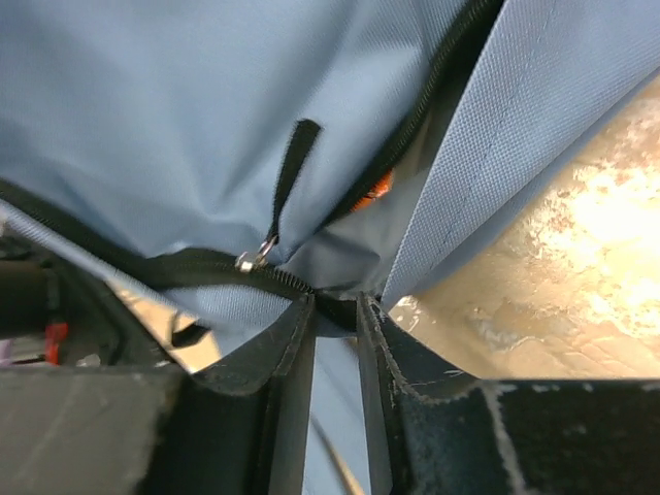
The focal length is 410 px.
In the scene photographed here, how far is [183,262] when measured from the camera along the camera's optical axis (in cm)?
15.5

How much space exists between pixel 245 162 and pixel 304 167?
0.031 metres

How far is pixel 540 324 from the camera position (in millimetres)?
174

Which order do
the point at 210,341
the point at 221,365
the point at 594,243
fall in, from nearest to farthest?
1. the point at 221,365
2. the point at 594,243
3. the point at 210,341

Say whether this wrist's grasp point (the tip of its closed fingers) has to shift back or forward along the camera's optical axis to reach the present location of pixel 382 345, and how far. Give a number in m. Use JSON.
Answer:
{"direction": "back", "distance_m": 0.056}

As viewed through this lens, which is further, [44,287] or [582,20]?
[44,287]

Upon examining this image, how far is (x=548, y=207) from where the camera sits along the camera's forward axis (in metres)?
0.173

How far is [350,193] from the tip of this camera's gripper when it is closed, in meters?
0.043

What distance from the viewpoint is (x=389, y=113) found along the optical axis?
0.141m

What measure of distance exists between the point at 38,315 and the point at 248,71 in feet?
0.921

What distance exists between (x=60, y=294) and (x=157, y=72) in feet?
0.765

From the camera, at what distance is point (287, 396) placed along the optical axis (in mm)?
61

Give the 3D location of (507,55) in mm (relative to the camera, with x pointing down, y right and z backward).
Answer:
(-50, 43, -101)

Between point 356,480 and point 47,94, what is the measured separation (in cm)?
24.3

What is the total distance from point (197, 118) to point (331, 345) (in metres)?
0.129

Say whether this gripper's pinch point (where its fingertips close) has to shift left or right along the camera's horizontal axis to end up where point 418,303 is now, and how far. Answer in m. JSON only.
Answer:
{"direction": "right", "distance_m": 0.041}

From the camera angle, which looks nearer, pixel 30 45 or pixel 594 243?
pixel 594 243

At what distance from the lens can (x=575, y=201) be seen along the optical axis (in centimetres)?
16.8

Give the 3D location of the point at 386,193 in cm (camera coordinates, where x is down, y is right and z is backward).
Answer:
(-2.4, 1.9, -15.9)

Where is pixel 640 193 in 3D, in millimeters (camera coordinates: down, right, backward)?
(-24, 119, -158)

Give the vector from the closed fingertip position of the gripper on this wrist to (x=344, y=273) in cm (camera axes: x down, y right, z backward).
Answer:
(-1.0, 0.4, -1.3)

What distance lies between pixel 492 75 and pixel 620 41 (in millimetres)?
46

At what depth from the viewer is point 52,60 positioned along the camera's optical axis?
0.188 meters

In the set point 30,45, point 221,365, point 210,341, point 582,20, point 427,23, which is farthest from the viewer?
point 210,341

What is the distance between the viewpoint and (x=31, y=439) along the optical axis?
1.19 inches

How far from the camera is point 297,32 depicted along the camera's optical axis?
0.140m

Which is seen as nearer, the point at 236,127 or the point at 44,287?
the point at 236,127
